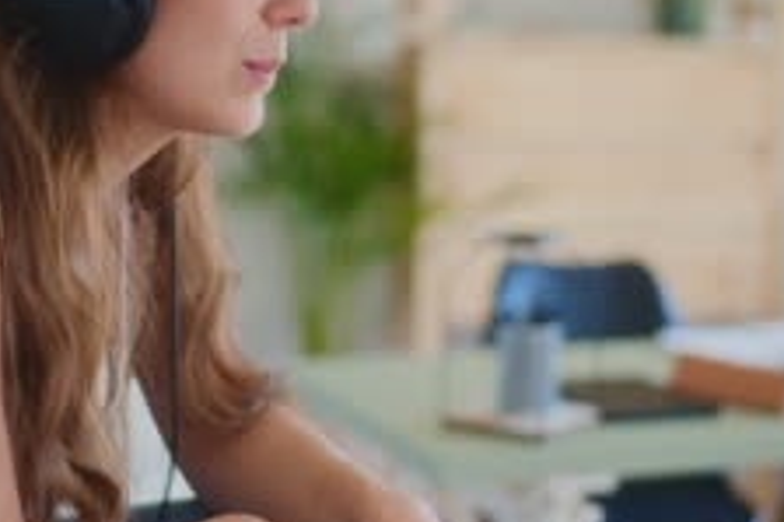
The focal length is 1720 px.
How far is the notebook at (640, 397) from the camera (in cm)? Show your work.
Edge pixels: (568, 400), (707, 400)
True size ≈ 17.7 cm
Size in the image = 707 - 568 = 139 px
Depth = focal length * true size / size in the image = 1720 * 17.7 / 139 = 219.0 cm
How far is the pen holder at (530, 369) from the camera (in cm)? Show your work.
Edge pixels: (530, 322), (530, 416)
True size ≈ 11.3 cm
Size in the image = 416 - 322 = 94 px
Depth = focal length * true size / size in the image = 1720 * 11.3 / 94 = 206.8 cm
